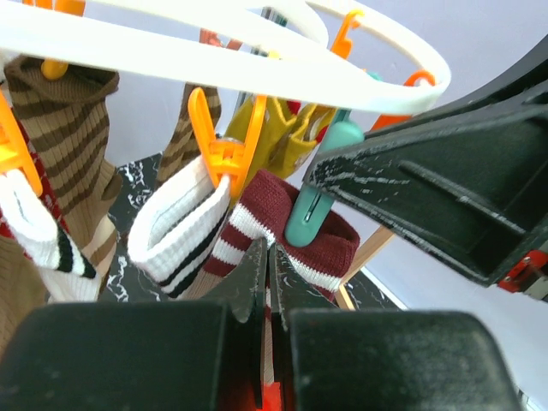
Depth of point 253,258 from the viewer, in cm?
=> 12.3 centimetres
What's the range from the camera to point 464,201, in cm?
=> 12.2 centimetres
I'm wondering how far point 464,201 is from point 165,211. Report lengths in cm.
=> 12.2 centimetres
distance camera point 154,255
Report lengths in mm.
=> 137 millimetres
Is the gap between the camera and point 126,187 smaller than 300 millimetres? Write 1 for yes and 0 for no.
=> 0
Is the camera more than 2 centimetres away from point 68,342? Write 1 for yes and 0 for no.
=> 1
